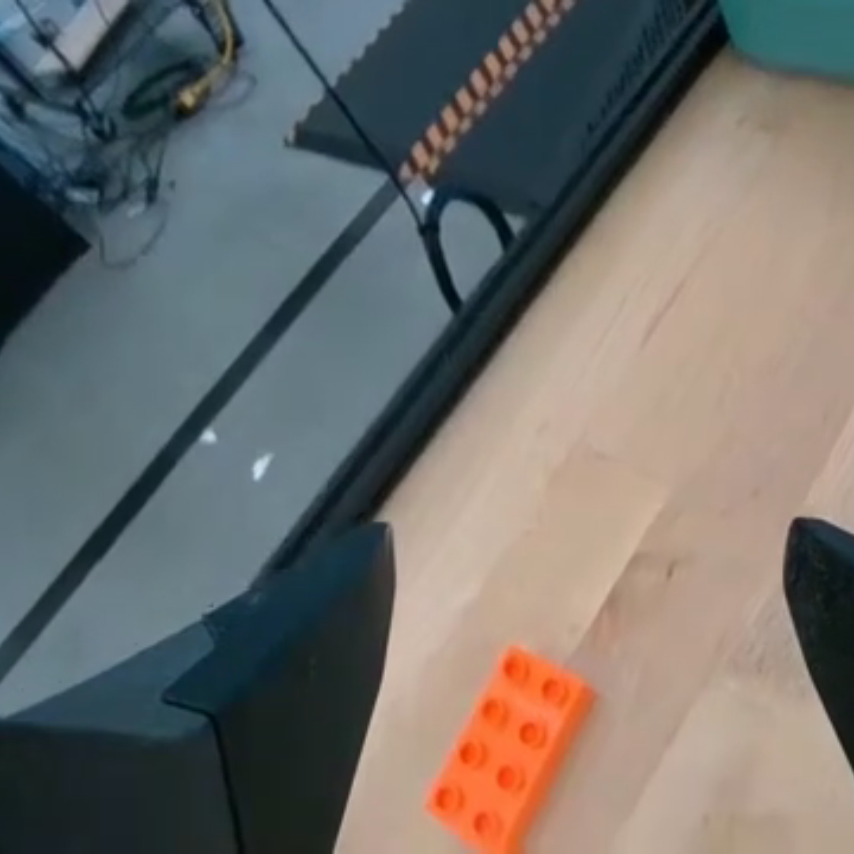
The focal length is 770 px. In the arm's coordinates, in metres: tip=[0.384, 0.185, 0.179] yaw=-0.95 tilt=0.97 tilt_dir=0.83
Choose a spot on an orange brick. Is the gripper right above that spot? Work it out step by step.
Orange brick: at (506, 748)
Where the gripper would land: (714, 782)
Gap right in the image: about -0.067 m
Gap up in the image: about 0.011 m
Image right, in the arm's axes = (cos(yaw), sin(yaw)) = (cos(-0.95), sin(-0.95)) = (0.582, -0.813)
Image up, in the arm's axes = (-sin(yaw), cos(yaw)) = (0.813, 0.582)
Move = gap right * image right + gap up * image up = -0.067 * (0.582, -0.813) + 0.011 * (0.813, 0.582) = (-0.030, 0.061) m
New position = tip + move = (0.384, 0.185) + (-0.030, 0.061) = (0.354, 0.246) m
Length of the move = sqrt((-0.030)^2 + 0.061^2) = 0.068 m
Lined up (within 0.02 m)? 0.068 >= 0.02, so no
